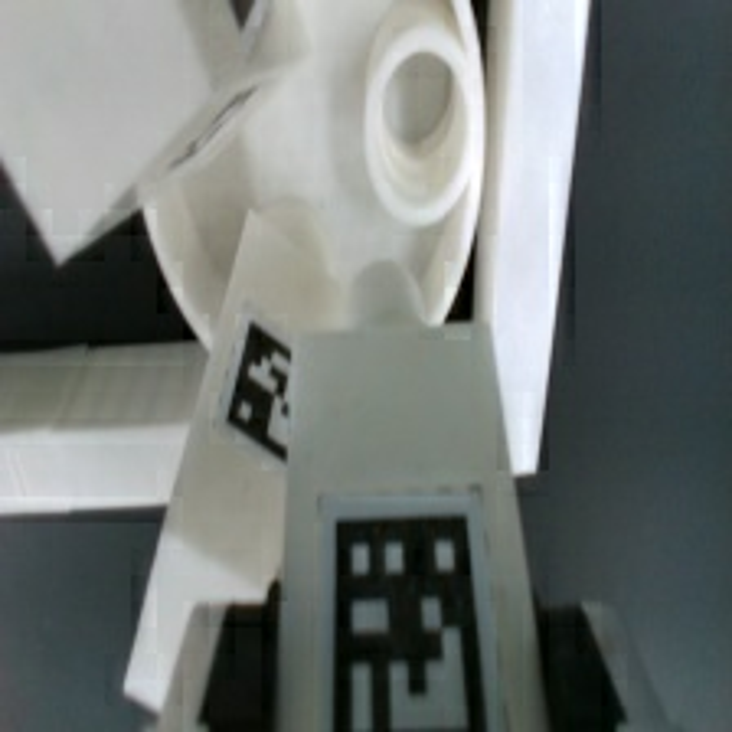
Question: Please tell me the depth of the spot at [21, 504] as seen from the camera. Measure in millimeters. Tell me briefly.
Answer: The camera is separated from the spot at [21, 504] by 191 millimeters.

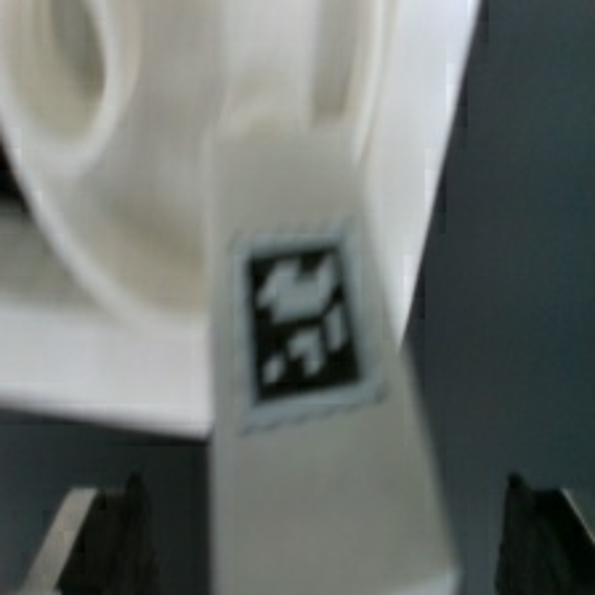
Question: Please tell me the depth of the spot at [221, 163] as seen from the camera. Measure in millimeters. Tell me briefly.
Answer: The camera is separated from the spot at [221, 163] by 101 millimeters.

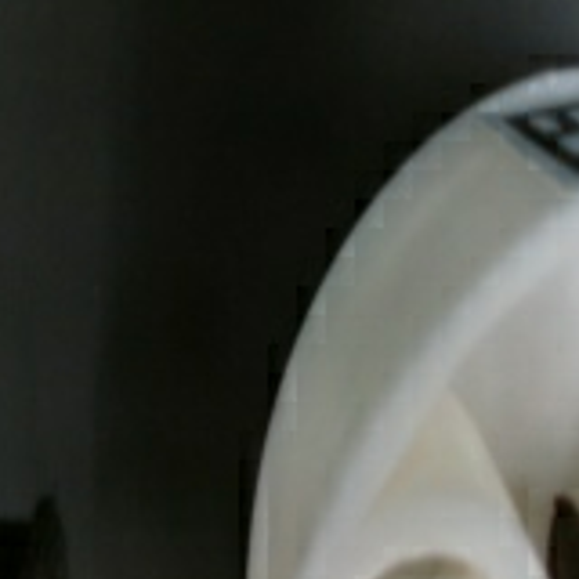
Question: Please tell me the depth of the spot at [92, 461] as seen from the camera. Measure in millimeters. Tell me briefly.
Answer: The camera is separated from the spot at [92, 461] by 95 millimeters.

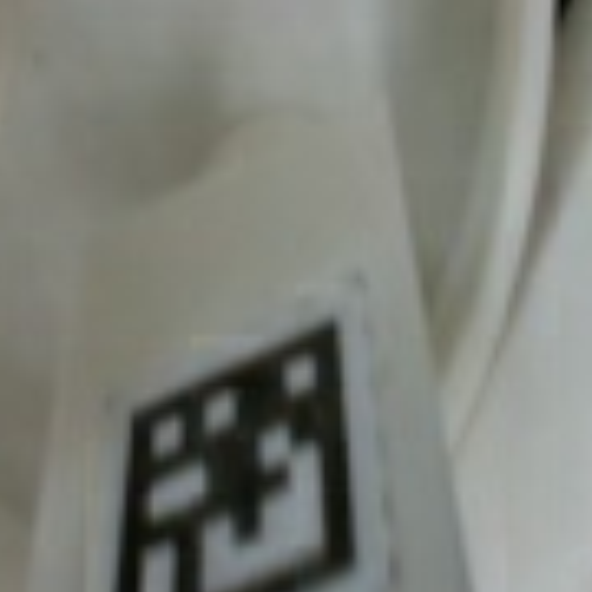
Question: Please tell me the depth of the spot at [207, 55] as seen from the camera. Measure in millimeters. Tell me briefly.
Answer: The camera is separated from the spot at [207, 55] by 139 millimeters.

